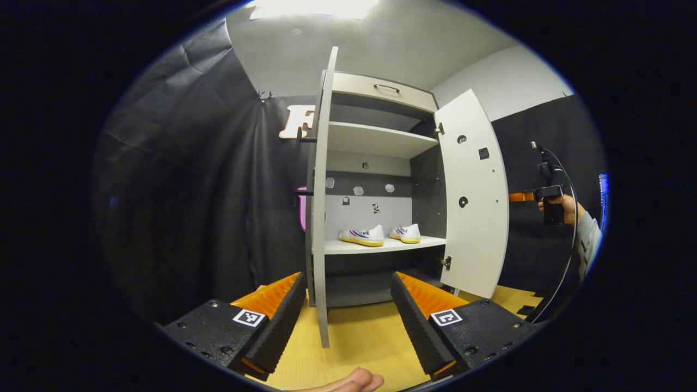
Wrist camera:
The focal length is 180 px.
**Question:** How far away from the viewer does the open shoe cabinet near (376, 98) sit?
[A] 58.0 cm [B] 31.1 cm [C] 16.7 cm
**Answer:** A

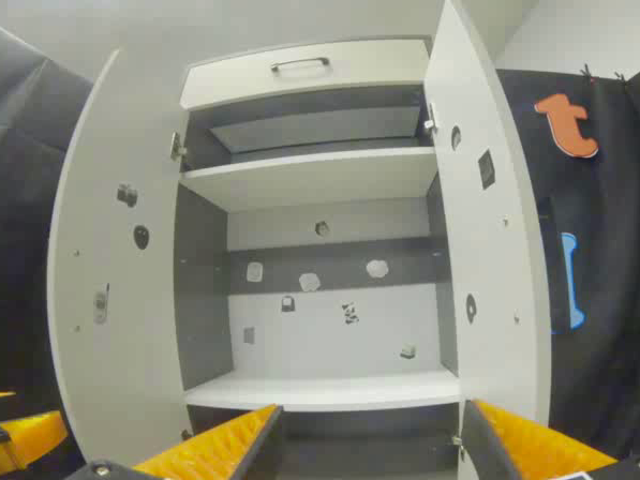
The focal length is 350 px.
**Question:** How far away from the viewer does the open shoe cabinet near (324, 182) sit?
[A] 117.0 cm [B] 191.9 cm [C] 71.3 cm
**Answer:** C

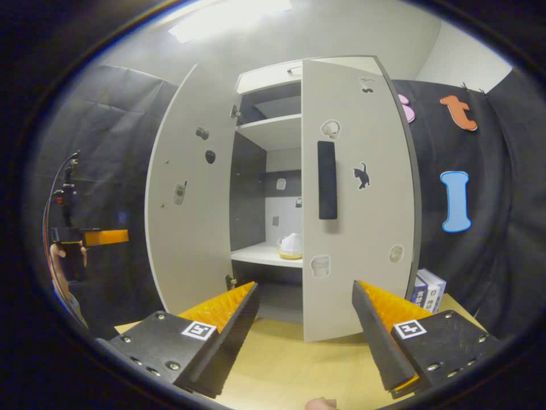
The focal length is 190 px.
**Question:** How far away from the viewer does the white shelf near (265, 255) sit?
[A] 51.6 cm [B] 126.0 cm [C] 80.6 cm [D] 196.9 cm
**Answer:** A

